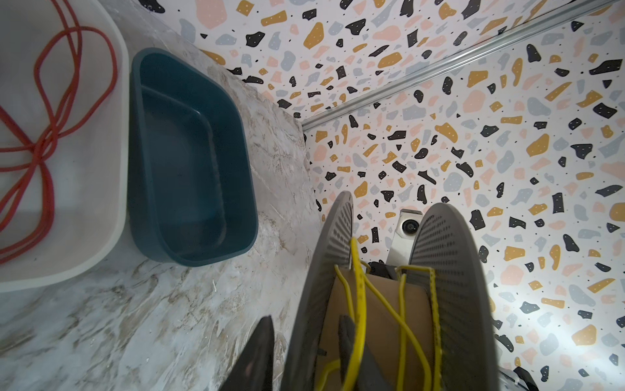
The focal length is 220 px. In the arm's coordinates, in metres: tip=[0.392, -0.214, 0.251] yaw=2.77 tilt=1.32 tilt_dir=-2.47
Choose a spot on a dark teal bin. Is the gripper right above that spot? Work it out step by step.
Dark teal bin: pixel (192, 202)
Where the gripper would land: (306, 333)
Error right in the picture ~ 0.077 m (measured in the arm's xy plane; from this camera angle, the point appears left of the landing spot)
Error up in the picture ~ 0.167 m
Picture right, in the arm's axes = (cos(yaw), sin(yaw)) = (cos(2.77), sin(2.77)) = (-0.932, 0.363)
Picture up, in the arm's axes = (-sin(yaw), cos(yaw)) = (-0.363, -0.932)
Move = error right * picture right + error up * picture up = 0.077 * (-0.932, 0.363) + 0.167 * (-0.363, -0.932) = (-0.132, -0.128) m
Target = tip + move = (0.392, -0.214) + (-0.132, -0.128) = (0.260, -0.342) m
Length of the move = sqrt((-0.132)**2 + (-0.128)**2) = 0.184 m
Lined up (within 0.02 m)? 0.184 >= 0.02, so no
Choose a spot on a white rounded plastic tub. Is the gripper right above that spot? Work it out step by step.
White rounded plastic tub: pixel (88, 165)
Where the gripper would land: (306, 333)
Error right in the picture ~ -0.045 m
Error up in the picture ~ 0.137 m
Picture right, in the arm's axes = (cos(yaw), sin(yaw)) = (cos(2.77), sin(2.77)) = (-0.932, 0.363)
Picture up, in the arm's axes = (-sin(yaw), cos(yaw)) = (-0.363, -0.932)
Move = error right * picture right + error up * picture up = -0.045 * (-0.932, 0.363) + 0.137 * (-0.363, -0.932) = (-0.008, -0.144) m
Target = tip + move = (0.392, -0.214) + (-0.008, -0.144) = (0.384, -0.358) m
Length of the move = sqrt((-0.008)**2 + (-0.144)**2) = 0.144 m
Lined up (within 0.02 m)? 0.144 >= 0.02, so no
